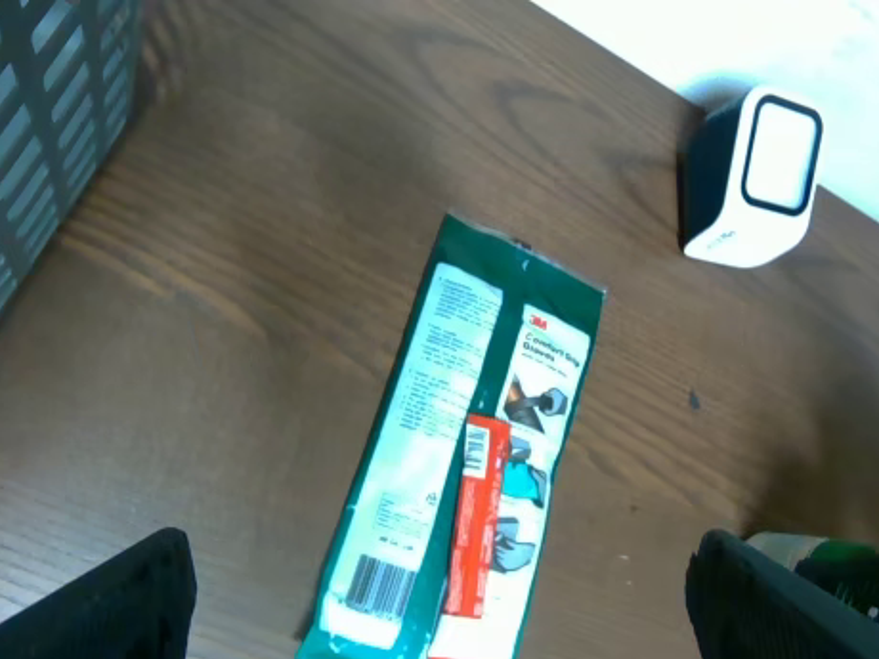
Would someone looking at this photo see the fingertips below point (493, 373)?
yes
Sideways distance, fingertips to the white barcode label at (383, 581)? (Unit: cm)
left 3.2 cm
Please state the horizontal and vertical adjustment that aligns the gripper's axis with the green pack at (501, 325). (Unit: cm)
right 4.4 cm, down 10.6 cm
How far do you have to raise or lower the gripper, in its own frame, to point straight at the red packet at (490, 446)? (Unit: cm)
down 16.6 cm
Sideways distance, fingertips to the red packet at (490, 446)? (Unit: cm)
right 3.5 cm
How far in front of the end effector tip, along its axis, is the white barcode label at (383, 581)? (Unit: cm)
19.7 cm
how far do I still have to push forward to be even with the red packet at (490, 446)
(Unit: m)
0.265 m
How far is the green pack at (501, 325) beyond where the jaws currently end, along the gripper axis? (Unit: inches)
12.7 in
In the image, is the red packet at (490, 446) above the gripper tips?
yes
